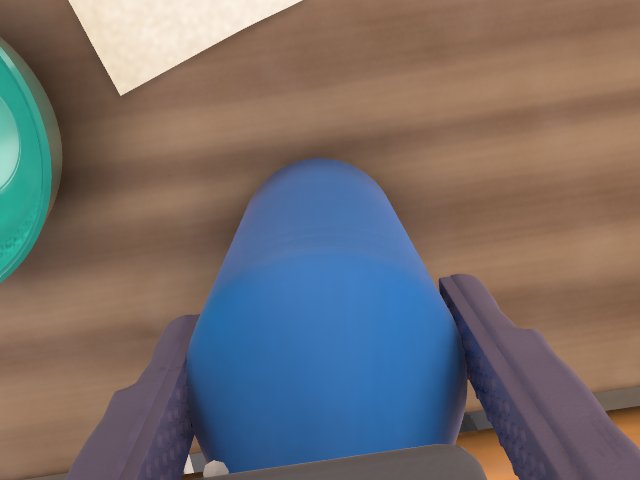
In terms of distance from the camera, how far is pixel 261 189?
0.791 feet

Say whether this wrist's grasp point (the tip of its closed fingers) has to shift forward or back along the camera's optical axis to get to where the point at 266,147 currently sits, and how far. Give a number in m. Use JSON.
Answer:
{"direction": "forward", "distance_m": 0.094}

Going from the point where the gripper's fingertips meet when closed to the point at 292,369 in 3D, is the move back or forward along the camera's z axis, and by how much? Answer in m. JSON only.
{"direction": "back", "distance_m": 0.059}

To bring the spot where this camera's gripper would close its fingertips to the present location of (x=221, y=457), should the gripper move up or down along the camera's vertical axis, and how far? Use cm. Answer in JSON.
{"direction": "down", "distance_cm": 1.8}

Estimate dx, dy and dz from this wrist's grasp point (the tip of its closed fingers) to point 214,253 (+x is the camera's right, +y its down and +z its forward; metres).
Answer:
(-0.053, -0.017, 0.109)

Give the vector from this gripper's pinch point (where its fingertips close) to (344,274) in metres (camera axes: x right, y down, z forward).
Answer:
(0.004, -0.016, -0.041)

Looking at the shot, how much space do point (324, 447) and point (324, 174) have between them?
14.0cm

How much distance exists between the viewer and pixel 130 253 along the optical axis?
0.274m

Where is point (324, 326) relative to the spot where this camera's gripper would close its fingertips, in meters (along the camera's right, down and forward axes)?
(-0.001, -0.006, -0.052)

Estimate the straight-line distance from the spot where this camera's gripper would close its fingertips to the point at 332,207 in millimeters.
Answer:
34

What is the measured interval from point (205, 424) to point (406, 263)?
0.061 metres

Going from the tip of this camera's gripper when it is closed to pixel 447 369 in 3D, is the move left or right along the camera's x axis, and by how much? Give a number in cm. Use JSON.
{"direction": "right", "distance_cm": 2.6}

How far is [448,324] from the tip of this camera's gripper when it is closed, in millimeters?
44

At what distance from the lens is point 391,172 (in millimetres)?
266

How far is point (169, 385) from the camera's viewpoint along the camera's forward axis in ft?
0.421

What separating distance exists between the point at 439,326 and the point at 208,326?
0.053 m

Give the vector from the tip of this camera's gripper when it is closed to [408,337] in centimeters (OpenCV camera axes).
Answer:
(1.7, -0.3, -4.8)

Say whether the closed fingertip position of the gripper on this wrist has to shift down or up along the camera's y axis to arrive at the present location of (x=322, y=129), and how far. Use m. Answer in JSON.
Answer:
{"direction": "up", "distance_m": 0.074}

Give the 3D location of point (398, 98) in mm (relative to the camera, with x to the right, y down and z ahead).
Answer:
(35, -64, 256)

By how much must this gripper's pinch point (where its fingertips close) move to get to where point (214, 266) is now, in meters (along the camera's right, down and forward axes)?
(-0.053, -0.011, 0.111)
